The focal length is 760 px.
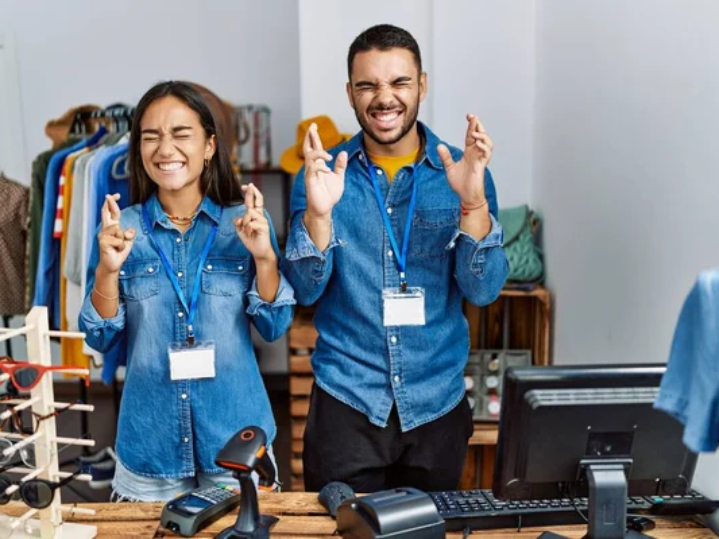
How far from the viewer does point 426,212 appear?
198 cm

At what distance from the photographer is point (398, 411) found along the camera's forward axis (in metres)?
1.94

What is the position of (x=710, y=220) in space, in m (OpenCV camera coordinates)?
(0.83, -0.12, 1.79)

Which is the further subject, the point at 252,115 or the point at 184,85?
the point at 252,115

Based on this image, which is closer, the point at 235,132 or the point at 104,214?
the point at 104,214

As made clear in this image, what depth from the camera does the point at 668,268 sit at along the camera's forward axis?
2007 mm

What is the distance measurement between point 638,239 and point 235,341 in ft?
3.96

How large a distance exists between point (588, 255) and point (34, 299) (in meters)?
2.32

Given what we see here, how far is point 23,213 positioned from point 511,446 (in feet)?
9.12

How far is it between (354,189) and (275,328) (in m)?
0.43

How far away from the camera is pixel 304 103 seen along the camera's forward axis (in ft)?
11.7

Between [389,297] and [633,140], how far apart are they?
0.93 meters

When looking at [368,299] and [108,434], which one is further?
[108,434]

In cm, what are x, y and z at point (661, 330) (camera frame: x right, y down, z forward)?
(81, 16, 203)

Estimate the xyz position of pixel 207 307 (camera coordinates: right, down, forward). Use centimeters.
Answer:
(-37, 9, 182)

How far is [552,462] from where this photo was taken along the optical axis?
1381 millimetres

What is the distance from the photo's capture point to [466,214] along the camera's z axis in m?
1.86

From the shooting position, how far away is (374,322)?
1.95 metres

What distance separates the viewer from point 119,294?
1813mm

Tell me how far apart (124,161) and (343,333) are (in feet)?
5.03

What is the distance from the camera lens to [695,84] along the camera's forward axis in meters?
1.86
